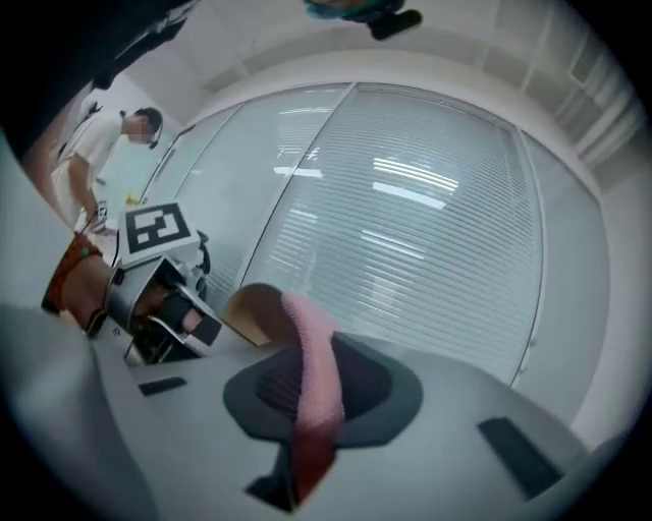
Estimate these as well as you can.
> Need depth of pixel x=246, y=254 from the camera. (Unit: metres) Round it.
Approximately 0.56 metres.
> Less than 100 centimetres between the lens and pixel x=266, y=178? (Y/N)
Y.
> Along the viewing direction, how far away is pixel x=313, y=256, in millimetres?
Approximately 505 millimetres.
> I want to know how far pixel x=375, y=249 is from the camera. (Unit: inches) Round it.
Approximately 18 inches.
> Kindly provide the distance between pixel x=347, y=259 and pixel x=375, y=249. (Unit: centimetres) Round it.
Approximately 9 centimetres.
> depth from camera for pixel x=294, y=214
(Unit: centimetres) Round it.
Approximately 55 centimetres.
